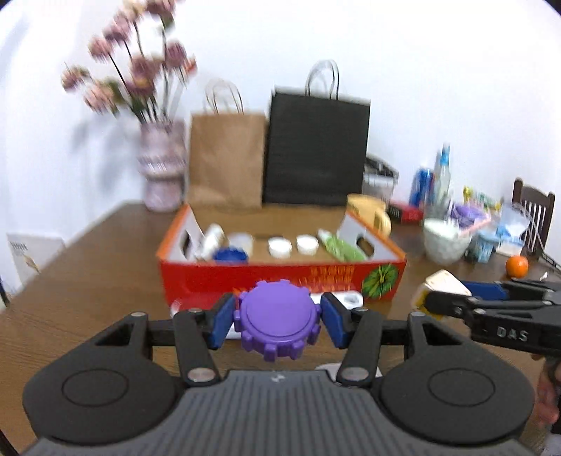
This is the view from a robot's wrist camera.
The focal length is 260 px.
Q1. What is the distance between the spot at pixel (496, 157) and the purple cap at (279, 321), measured point to point?
[A] 0.31 meters
[B] 1.16 meters
[C] 0.60 meters
A1. B

Q2. From this vantage point, how far off is the purple cap at (279, 321)?
[A] 0.14 meters
[B] 0.47 meters
[C] 0.26 meters
A2. A

Q3. Out of the spot at pixel (448, 106) and the spot at pixel (363, 215), which one is the farther away?
[A] the spot at pixel (448, 106)
[B] the spot at pixel (363, 215)
A3. A

